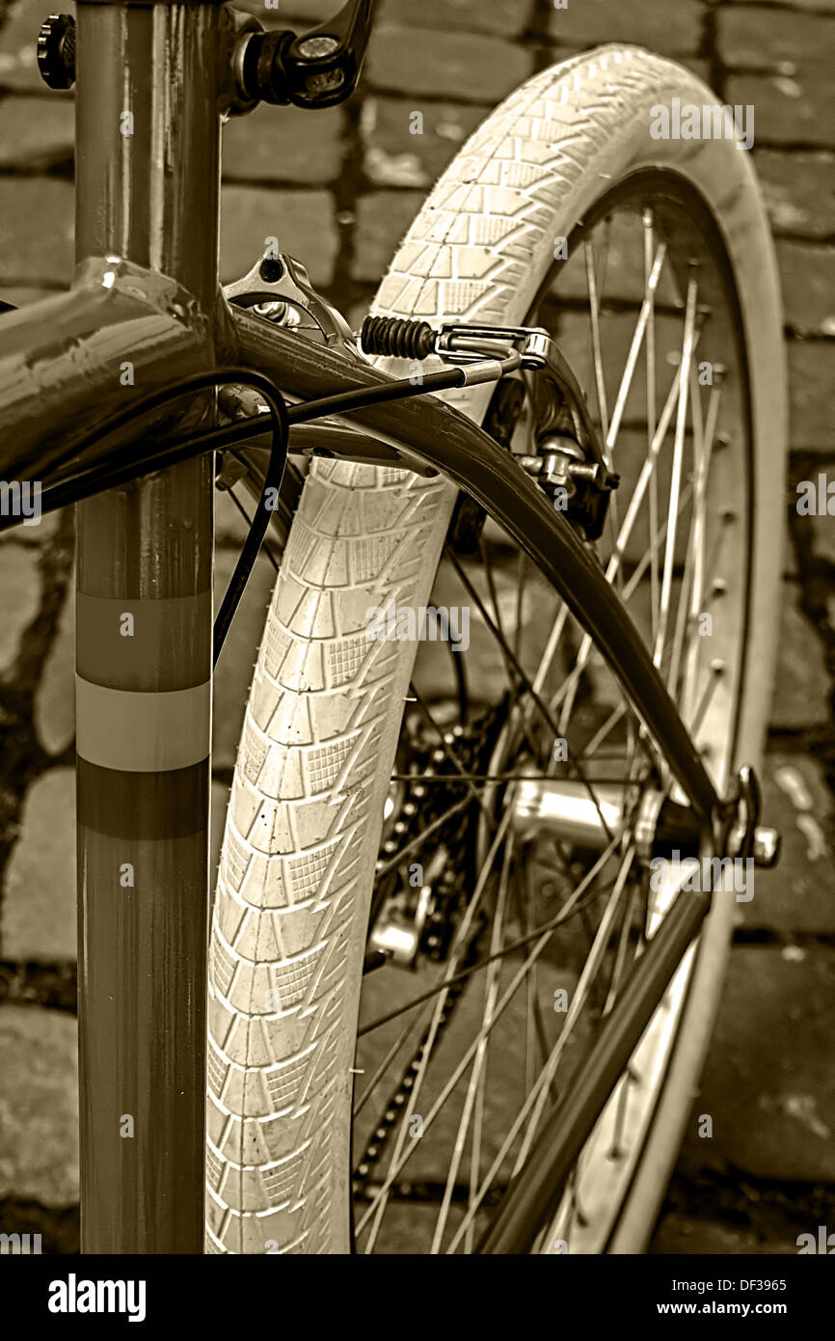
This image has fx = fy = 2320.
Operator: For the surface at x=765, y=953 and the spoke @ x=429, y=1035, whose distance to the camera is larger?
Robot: surface at x=765, y=953
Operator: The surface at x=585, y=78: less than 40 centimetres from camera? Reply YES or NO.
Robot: NO
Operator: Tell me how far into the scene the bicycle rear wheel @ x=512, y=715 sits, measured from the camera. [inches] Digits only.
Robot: 38.6
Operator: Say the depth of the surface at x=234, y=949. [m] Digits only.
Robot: 0.765
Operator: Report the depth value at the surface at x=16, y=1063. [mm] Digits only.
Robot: 1176
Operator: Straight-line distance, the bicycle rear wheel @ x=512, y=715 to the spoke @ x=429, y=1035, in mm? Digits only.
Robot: 139
